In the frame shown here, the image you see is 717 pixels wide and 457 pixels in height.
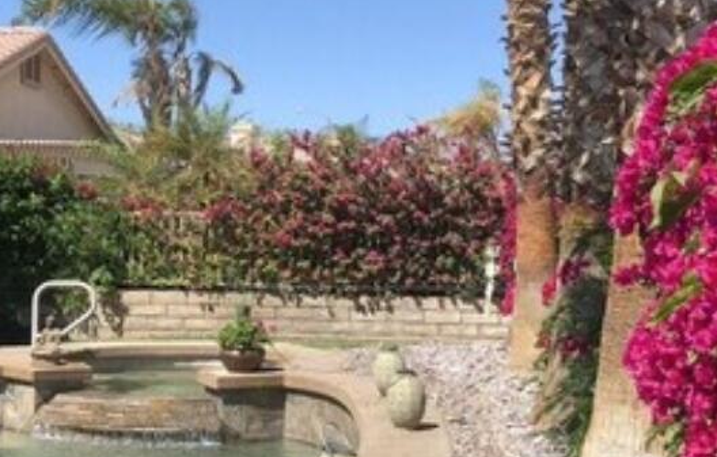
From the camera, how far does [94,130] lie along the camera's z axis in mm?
36033

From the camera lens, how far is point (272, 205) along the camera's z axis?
18505mm

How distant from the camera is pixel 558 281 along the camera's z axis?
9.27 metres

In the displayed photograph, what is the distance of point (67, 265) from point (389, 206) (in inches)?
191

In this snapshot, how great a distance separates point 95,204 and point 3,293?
2.16m

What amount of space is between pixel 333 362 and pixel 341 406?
99.1 inches

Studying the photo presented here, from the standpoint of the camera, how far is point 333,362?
46.3 feet

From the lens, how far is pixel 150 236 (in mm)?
18720

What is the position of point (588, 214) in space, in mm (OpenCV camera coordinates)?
(1658, -95, 8953)

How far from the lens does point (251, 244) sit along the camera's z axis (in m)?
18.6

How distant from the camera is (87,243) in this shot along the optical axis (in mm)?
17926

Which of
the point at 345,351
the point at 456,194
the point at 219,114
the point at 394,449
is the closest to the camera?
the point at 394,449

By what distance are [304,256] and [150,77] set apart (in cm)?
1559

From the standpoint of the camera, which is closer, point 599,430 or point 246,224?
point 599,430

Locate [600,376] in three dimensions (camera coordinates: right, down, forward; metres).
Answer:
(1.10, 0.68, 5.64)

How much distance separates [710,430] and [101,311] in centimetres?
1529

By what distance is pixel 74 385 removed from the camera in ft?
41.6

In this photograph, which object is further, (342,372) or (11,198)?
(11,198)

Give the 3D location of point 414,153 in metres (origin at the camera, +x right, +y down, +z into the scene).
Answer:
(0.85, -1.14, 18.74)

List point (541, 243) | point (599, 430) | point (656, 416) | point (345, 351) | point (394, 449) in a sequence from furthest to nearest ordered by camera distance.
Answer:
point (345, 351) > point (541, 243) > point (394, 449) > point (599, 430) > point (656, 416)

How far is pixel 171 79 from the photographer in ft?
108

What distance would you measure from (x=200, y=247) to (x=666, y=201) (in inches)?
647

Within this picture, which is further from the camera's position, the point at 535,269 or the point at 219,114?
the point at 219,114
